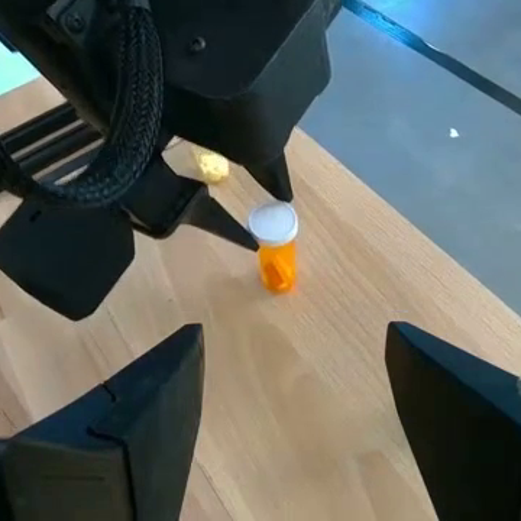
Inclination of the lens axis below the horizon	59°
